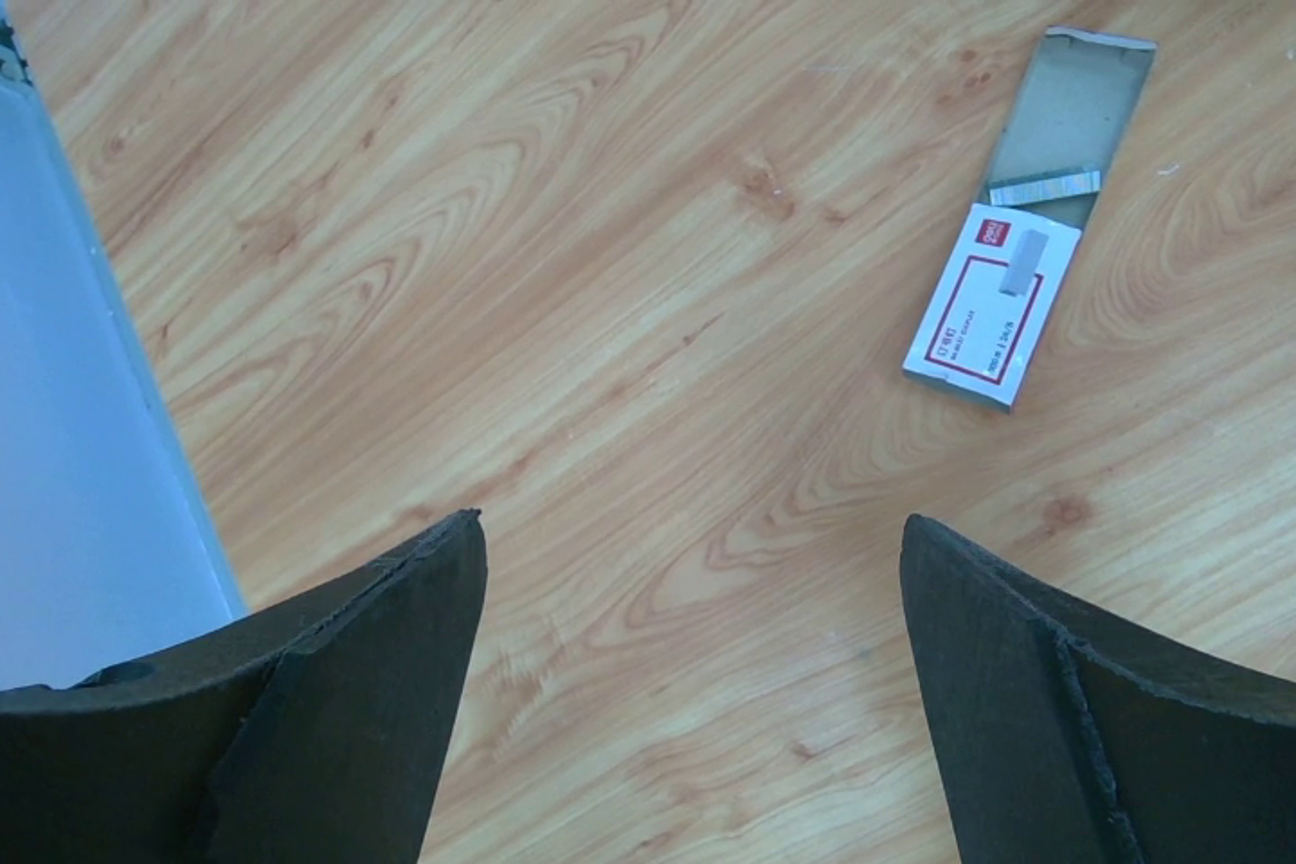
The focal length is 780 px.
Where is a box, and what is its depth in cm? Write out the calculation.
Pixel: (1089, 71)
Edges: (981, 189), (1081, 229)
Apparent span = sqrt((1081 - 981)^2 + (229 - 189)^2) = 108 px
True span: about 3.8 cm
Distance = focal length * true span / apparent span = 780 * 3.8 / 108 = 27.4 cm
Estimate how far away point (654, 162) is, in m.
0.34
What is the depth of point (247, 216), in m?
0.41
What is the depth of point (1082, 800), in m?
0.08
